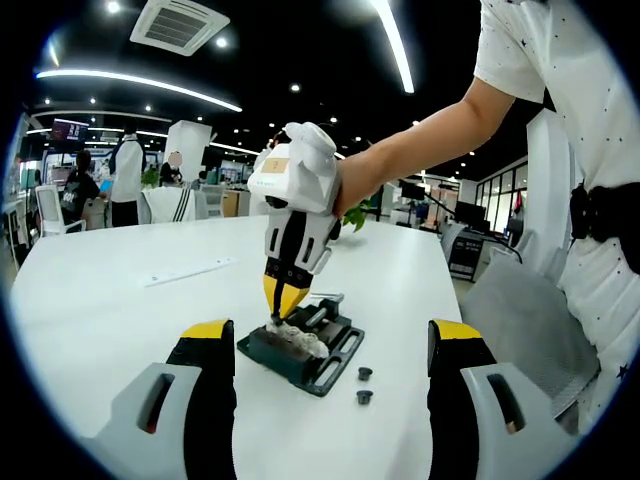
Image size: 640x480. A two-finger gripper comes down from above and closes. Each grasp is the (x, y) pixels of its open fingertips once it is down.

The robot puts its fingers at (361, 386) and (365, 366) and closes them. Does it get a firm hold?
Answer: Yes

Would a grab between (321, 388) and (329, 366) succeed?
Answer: No

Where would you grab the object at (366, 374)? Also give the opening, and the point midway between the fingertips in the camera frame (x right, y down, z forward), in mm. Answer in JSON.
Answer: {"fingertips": [[345, 372], [383, 377]], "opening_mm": 50, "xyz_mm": [47, 184, 224]}

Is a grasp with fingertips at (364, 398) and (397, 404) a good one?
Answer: No

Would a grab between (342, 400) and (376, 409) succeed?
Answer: No

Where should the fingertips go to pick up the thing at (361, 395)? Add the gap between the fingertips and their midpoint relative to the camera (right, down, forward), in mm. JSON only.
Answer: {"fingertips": [[346, 392], [379, 403]], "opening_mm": 40, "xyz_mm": [41, 190, 184]}

